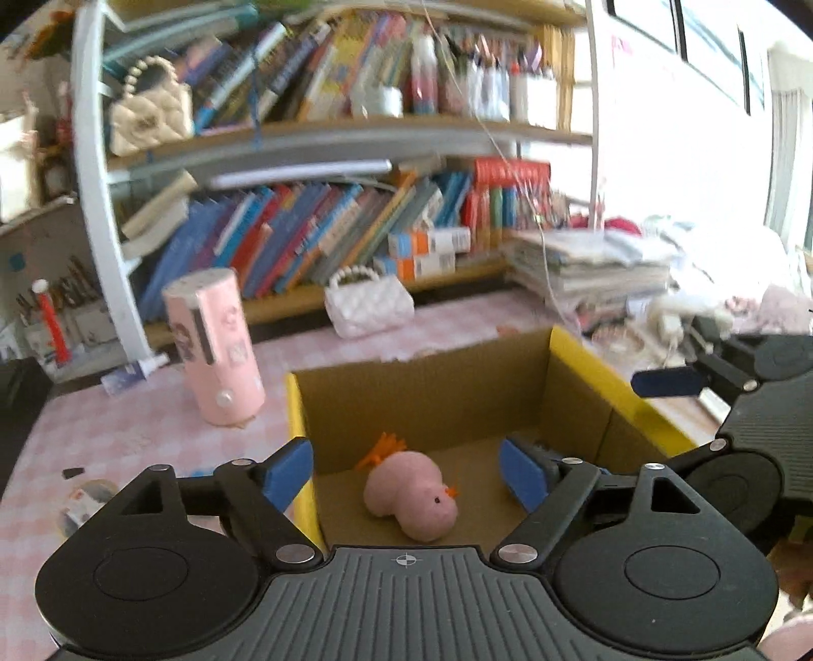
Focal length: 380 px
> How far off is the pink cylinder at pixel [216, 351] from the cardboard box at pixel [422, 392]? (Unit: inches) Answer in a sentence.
From the cardboard box at pixel [422, 392] to the pink cylinder at pixel [216, 351] it is 8.3 in.
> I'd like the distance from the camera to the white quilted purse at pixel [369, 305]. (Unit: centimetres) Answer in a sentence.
Looking through the camera, the white quilted purse at pixel [369, 305] is about 55.7 cm away.
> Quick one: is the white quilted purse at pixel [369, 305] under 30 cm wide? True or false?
True
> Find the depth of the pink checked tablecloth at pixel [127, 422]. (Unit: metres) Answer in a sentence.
Along the camera's viewing axis, the pink checked tablecloth at pixel [127, 422] is 0.391 m out.
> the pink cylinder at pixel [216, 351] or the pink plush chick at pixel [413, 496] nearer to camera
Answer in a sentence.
Out of the pink cylinder at pixel [216, 351] and the pink plush chick at pixel [413, 496], closest to the camera is the pink plush chick.
